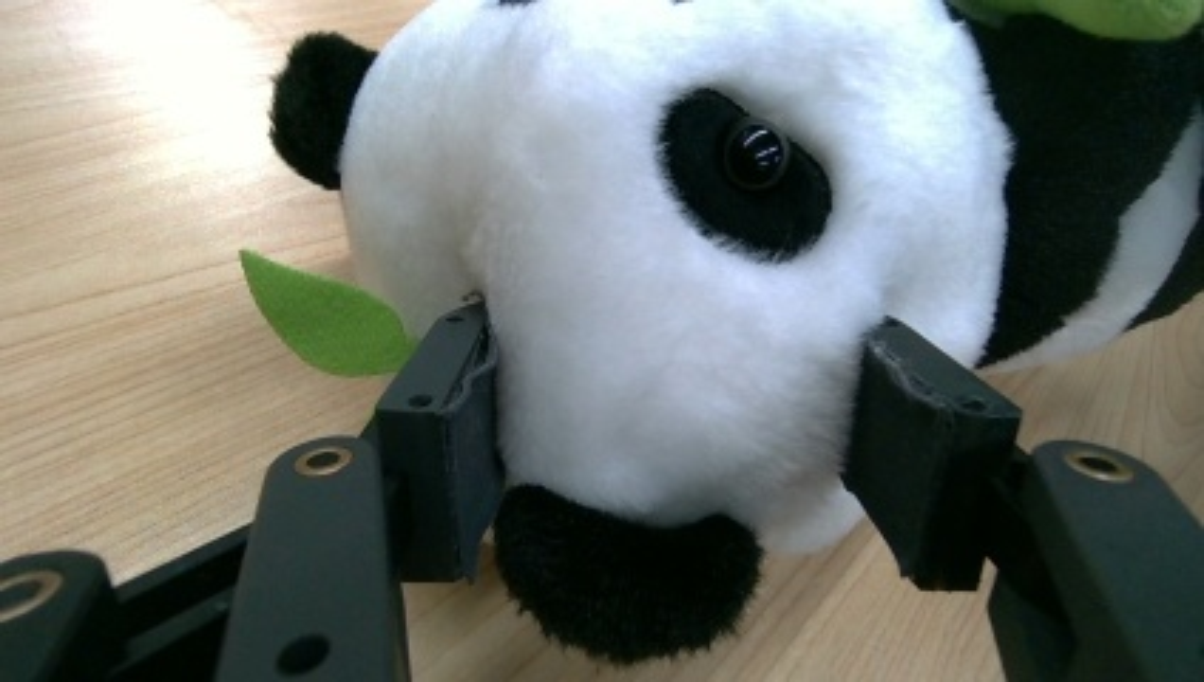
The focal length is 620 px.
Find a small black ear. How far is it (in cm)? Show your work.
Pixel: (319, 78)
Edges: (274, 96), (348, 116)
Size in the image = √((348 − 274)² + (116 − 96)²) = 77 px
True size ≈ 1.6 cm
Distance from the camera = focal length × true size / size in the image = 620 × 1.6 / 77 = 12.9 cm
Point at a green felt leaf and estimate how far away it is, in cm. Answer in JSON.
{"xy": [339, 328], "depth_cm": 13.5}
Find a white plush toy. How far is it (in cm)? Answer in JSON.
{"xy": [705, 180], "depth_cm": 9.1}
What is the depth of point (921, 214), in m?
0.09
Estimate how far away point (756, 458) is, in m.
0.09
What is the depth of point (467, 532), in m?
0.08
